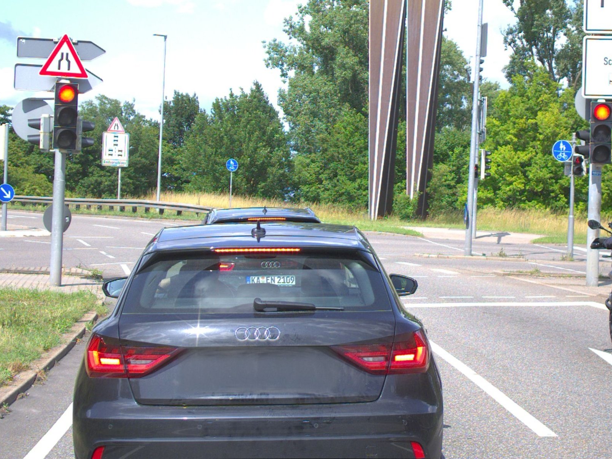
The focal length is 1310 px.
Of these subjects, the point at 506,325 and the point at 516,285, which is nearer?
the point at 506,325

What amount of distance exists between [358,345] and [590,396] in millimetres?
5021

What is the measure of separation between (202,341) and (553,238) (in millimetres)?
44751

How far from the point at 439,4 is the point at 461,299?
150 feet

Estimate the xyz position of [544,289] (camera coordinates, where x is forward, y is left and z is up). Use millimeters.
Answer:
(22312, -4062, -1013)

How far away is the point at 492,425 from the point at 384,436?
11.1 feet

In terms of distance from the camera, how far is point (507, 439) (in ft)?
27.8

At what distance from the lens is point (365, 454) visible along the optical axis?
5.76 m

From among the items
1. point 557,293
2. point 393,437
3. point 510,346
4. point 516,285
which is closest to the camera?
point 393,437

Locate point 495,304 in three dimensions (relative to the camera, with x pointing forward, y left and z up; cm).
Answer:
(1909, -276, -108)

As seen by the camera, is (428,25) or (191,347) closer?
(191,347)

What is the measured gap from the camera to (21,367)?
1100 centimetres

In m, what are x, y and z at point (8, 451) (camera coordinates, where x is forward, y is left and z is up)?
(8.07, 1.83, -1.36)

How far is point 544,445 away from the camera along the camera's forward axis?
8248 mm

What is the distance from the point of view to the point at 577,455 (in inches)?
315

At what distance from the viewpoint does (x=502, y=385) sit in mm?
11003

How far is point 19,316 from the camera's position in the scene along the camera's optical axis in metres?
15.3

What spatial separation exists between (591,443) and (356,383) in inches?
122

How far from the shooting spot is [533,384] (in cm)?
1099

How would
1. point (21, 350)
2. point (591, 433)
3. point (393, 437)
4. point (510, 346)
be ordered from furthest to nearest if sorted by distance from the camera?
point (510, 346), point (21, 350), point (591, 433), point (393, 437)

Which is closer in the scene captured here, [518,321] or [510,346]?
[510,346]

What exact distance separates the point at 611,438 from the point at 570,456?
0.65 metres

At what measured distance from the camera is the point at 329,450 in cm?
559
